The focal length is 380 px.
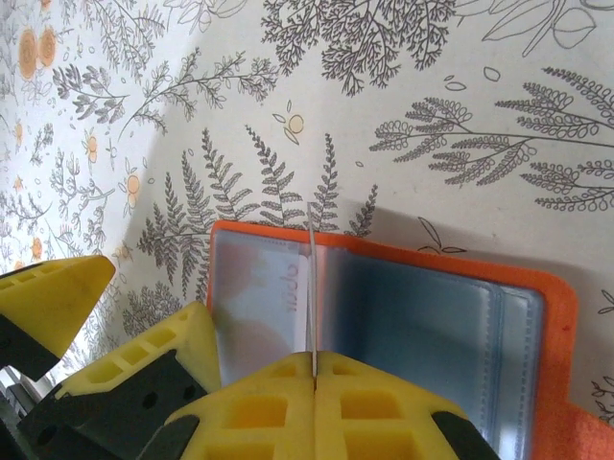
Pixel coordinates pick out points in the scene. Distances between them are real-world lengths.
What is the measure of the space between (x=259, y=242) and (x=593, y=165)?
118 millimetres

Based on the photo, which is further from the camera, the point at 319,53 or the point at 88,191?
the point at 88,191

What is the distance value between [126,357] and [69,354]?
0.20 m

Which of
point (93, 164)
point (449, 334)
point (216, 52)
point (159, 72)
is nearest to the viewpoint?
point (449, 334)

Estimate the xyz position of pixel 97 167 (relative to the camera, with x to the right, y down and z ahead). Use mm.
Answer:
(-143, -42, 250)

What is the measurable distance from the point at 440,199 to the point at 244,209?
3.47 inches

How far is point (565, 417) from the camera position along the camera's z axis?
0.10 m

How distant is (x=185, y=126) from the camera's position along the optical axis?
19.2cm

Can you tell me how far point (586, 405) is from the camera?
9.9 centimetres

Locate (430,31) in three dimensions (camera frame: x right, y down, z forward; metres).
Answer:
(0.038, -0.063, 0.117)

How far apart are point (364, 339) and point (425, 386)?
0.03m

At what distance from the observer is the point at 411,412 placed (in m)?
0.06

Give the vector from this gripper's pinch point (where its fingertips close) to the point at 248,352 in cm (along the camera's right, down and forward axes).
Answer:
(-2.9, 2.0, 7.7)

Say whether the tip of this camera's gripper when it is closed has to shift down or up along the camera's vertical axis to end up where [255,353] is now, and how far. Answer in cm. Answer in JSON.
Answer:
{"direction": "down", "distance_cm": 2.0}

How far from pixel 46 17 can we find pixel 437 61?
1.026ft

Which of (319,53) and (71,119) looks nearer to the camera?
(319,53)

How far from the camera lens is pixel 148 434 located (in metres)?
0.13

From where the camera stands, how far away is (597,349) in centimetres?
9.7

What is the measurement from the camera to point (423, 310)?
117 mm

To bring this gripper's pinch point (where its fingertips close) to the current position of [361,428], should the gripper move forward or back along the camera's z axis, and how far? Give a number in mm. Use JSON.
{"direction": "back", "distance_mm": 34}

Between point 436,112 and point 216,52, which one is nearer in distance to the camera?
point 436,112

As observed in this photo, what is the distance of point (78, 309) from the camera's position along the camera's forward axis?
0.22 m

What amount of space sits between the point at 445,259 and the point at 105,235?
22.4 centimetres

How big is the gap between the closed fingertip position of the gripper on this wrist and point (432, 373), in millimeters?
45

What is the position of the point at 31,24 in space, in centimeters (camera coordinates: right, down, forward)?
(-22.6, -16.7, 30.1)

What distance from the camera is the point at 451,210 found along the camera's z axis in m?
0.12

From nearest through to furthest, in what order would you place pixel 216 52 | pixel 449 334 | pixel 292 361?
1. pixel 292 361
2. pixel 449 334
3. pixel 216 52
